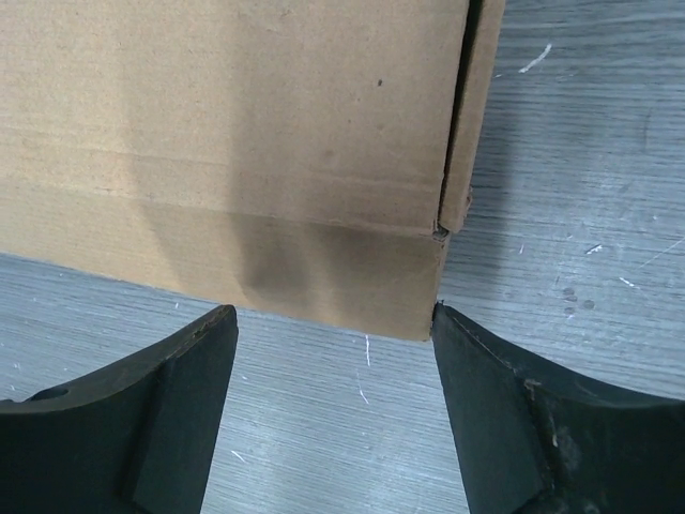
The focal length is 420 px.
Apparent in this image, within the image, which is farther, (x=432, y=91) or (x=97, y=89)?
(x=97, y=89)

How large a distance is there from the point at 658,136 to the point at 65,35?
190 millimetres

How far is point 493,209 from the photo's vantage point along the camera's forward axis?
164 millimetres

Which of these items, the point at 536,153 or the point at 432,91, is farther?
the point at 536,153

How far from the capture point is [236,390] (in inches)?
9.12

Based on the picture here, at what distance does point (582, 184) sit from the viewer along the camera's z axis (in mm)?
152

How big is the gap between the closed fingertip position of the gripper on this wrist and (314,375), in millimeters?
76

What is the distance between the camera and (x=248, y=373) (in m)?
0.225

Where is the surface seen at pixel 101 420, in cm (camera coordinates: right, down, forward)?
(-3.7, 2.5, 6.6)

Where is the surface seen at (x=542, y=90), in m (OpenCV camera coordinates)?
(0.072, -0.060, 0.147)

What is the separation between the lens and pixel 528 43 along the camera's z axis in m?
0.144

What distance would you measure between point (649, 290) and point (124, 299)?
0.821 feet

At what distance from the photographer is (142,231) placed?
0.140 metres

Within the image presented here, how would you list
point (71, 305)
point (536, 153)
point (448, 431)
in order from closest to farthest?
point (536, 153), point (448, 431), point (71, 305)

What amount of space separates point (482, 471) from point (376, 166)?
0.079 meters

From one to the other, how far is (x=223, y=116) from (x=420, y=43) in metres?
0.054

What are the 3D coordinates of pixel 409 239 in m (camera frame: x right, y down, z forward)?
(0.020, -0.006, 0.113)

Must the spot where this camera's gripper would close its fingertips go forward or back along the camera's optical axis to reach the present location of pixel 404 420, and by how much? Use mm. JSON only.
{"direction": "forward", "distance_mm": 56}

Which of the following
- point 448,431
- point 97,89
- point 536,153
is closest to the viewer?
point 97,89

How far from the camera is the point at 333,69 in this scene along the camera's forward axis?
0.102 m

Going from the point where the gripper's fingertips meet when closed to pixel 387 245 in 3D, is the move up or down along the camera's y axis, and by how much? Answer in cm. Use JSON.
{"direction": "up", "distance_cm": 2.2}

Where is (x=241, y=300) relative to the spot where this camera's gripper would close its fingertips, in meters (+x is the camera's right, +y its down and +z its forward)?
(-0.032, -0.004, 0.001)

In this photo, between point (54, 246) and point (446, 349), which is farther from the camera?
point (54, 246)

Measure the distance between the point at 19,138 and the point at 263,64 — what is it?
9.0cm

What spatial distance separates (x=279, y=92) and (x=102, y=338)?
21.2 cm

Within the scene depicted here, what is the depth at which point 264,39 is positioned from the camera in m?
0.105

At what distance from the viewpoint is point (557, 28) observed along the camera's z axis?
0.140 metres
